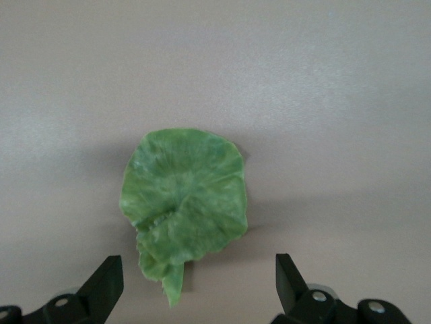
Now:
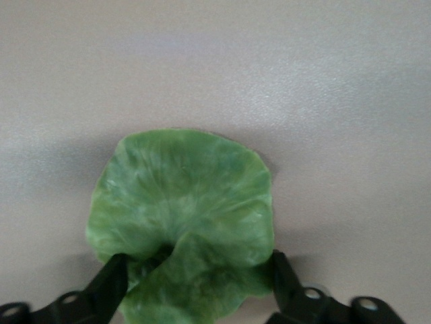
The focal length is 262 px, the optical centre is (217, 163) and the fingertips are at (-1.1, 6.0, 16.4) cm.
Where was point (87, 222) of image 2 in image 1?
[119, 188]
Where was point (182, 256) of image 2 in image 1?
[185, 211]
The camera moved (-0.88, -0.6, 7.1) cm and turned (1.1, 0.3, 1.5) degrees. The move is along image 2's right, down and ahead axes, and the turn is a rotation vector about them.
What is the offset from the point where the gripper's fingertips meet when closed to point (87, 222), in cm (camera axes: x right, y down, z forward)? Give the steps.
Same point in image 1: (119, 188)
Lens distortion: small
With the camera's turn undone = (119, 188) rotated by (-1.1, -0.3, -1.5) degrees = (118, 196)
Disparity in x = 118 - 87 = 31 px
Pixels from centre = 118 - 217 = -99 px
Depth = (focal length × move right - pixels from centre × move ahead) / disparity = (262 × (-0.88) - (-99) × 7.1) / 31 = (-230.56 - (-702.9)) / 31 = 472.34 / 31 = 15.2 cm
Right of the camera = (x - centre x) × depth / focal length = (87 - 217) × 15.2 / 262 = -7.5 cm
Down from the camera = (y - centre y) × depth / focal length = (222 - 163) × 15.2 / 262 = 3.4 cm
Offset = (right, down, depth) - fingertips = (-7.5, 3.4, 15.2) - (-1.1, 6.0, 16.4) = (-6.4, -2.6, -1.2) cm
Would the fingertips close on that exact spot? no
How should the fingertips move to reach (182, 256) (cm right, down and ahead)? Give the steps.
Same point in image 1: (185, 211)
Lens distortion: small
With the camera's turn undone = (185, 211) rotated by (-1.1, -0.3, -1.5) degrees = (185, 217)
Disparity in y = 217 - 256 = -39 px
Pixels from centre = 217 - 163 = 54 px
Depth = (focal length × move down - pixels from centre × move ahead) / disparity = (262 × (-0.6) - 54 × 7.1) / (-39) = (-157.2 - 383.4) / (-39) = -540.6 / (-39) = 13.9 cm
Right of the camera = (x - centre x) × depth / focal length = (182 - 217) × 13.9 / 262 = -1.9 cm
Down from the camera = (y - centre y) × depth / focal length = (256 - 163) × 13.9 / 262 = 4.9 cm
Offset = (right, down, depth) - fingertips = (-1.9, 4.9, 13.9) - (-1.1, 6.0, 16.4) = (-0.8, -1.1, -2.5) cm
Would the fingertips close on that exact spot? maybe
